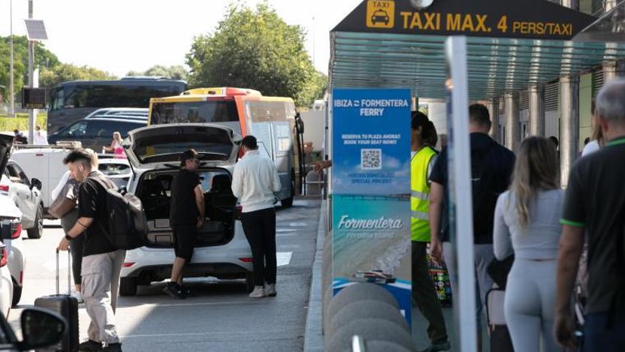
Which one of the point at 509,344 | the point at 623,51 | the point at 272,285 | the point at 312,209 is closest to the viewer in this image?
the point at 509,344

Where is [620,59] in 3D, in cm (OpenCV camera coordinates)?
(331, -125, 1215)

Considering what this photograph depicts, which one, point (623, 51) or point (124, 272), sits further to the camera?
point (124, 272)

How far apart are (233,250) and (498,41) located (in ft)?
16.4

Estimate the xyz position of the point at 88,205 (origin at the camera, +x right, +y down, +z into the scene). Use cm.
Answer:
(-184, 24, 930)

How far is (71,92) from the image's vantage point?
41699 millimetres

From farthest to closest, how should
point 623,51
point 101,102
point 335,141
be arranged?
point 101,102 > point 623,51 > point 335,141

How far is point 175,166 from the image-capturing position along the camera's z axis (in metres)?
13.6

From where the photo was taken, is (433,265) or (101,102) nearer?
(433,265)

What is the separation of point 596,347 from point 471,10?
5089 mm

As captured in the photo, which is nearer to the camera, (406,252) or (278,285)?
(406,252)

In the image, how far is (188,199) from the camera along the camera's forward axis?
524 inches

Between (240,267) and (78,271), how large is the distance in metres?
2.87

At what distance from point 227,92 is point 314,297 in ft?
52.4

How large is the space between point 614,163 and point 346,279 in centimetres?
482

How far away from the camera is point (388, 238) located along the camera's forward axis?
8.69 m

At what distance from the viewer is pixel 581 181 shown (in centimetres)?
411

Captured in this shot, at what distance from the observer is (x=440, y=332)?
8.75 meters

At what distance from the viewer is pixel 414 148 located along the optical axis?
9004 mm

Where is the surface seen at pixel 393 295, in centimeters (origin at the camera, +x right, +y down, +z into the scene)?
(61, 91, 861)

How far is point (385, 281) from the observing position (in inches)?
343

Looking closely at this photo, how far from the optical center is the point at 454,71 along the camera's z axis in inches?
148

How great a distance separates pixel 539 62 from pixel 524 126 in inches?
490
